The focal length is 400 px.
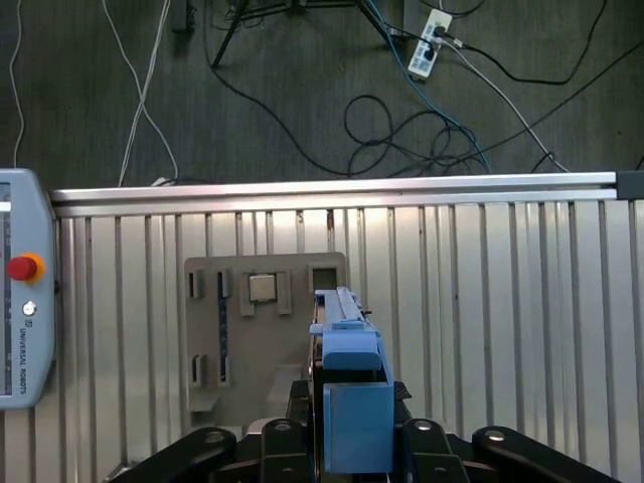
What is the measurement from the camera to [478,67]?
1381mm

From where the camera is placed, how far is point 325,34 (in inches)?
53.99

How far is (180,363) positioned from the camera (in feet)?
1.705

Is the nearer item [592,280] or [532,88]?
[592,280]

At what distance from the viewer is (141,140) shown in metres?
1.375

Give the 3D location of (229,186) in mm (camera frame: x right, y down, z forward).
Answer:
(-118, -78, 524)

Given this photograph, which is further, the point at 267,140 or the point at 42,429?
the point at 267,140

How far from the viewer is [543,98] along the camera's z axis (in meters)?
1.384

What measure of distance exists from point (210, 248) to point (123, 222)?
120 mm

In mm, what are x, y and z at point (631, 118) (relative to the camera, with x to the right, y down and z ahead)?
(1095, -449, 1386)

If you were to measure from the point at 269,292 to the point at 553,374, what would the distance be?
387 millimetres

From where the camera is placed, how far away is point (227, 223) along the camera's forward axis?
525 millimetres

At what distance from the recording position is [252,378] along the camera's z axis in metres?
0.510

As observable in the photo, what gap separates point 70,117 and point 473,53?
4.666ft

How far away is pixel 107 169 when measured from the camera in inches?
54.13

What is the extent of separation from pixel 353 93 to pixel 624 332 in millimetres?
1105

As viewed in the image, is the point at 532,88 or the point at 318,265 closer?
the point at 318,265
